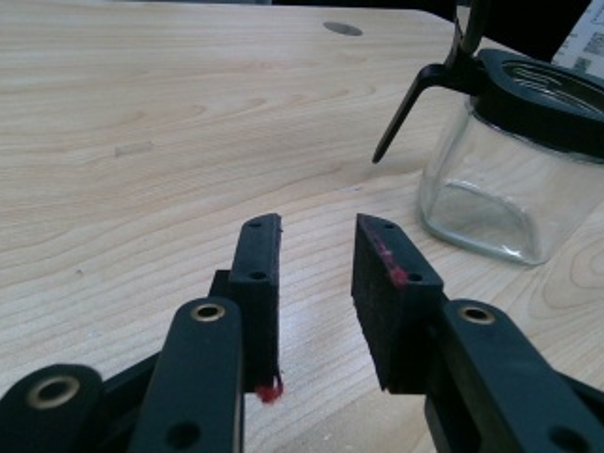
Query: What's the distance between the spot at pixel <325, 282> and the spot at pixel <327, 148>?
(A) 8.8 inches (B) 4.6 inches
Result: B
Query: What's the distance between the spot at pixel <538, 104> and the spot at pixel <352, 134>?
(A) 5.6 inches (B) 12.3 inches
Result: A
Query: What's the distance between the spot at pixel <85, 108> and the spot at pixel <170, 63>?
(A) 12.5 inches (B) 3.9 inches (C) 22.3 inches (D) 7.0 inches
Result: B
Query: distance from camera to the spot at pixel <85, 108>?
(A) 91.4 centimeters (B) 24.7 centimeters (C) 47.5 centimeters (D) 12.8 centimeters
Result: B
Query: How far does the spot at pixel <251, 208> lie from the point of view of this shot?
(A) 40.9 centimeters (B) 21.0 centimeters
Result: B
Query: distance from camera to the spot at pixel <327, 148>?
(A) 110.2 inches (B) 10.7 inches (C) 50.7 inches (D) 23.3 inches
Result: B
